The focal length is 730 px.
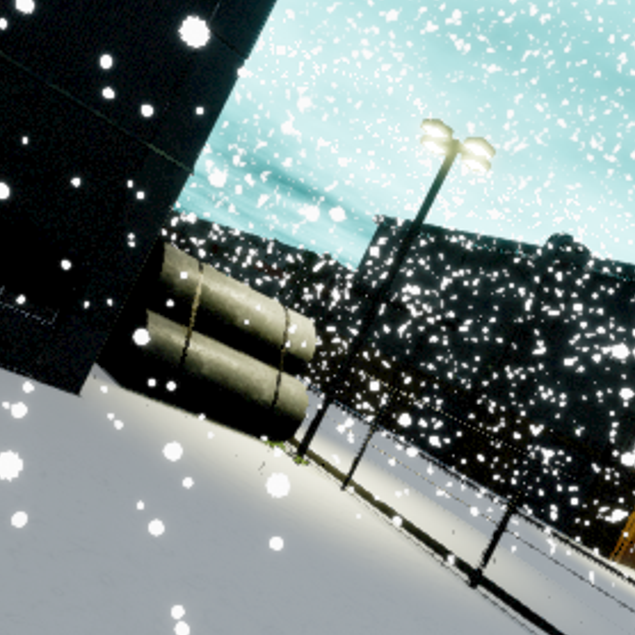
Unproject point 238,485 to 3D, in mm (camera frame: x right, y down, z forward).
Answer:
(-1531, 3263, 13902)

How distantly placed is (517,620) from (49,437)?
9636 mm

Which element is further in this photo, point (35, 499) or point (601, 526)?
point (601, 526)

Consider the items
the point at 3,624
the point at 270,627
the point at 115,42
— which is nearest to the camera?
the point at 3,624

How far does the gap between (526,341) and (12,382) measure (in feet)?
131

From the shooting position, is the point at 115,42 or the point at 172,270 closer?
the point at 115,42

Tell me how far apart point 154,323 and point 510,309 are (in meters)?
36.1

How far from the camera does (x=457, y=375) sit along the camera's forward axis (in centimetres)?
5081

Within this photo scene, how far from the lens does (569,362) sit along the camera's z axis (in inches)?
273

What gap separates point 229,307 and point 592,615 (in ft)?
40.6

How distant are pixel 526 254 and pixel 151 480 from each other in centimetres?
4265

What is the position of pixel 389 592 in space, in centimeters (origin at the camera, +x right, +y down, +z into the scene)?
(117, 453, 1182)

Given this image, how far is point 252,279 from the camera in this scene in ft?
248

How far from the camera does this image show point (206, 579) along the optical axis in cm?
844

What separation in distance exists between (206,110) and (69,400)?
6.30 m

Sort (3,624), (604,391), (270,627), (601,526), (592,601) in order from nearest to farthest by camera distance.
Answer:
(3,624) → (270,627) → (592,601) → (601,526) → (604,391)

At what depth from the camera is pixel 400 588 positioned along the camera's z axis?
12.5 metres

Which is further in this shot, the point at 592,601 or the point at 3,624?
the point at 592,601

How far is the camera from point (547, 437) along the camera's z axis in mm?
43913

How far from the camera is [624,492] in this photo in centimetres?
3869

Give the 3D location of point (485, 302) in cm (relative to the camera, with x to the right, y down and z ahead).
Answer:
(1171, -91, 5186)

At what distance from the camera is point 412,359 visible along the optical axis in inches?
2146

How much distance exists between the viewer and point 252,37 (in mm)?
14814
